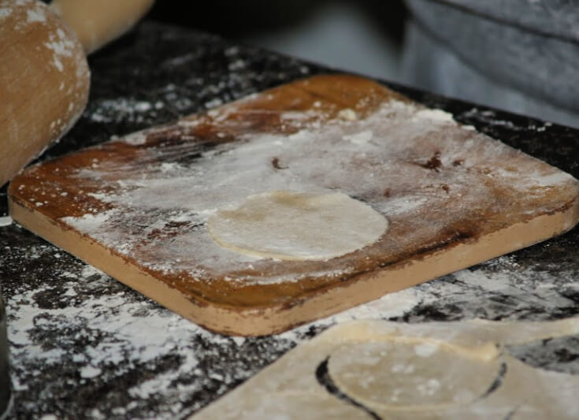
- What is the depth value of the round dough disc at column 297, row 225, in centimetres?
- About 61.8 centimetres.
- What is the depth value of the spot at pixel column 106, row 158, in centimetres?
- About 70.2 centimetres.
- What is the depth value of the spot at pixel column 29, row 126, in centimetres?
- About 68.2 centimetres.
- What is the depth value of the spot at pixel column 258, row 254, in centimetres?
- About 59.3 centimetres.
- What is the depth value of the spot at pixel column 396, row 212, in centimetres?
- About 63.2 centimetres.
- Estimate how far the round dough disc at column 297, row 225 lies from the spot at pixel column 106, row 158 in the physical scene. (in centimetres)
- About 13.7 centimetres.
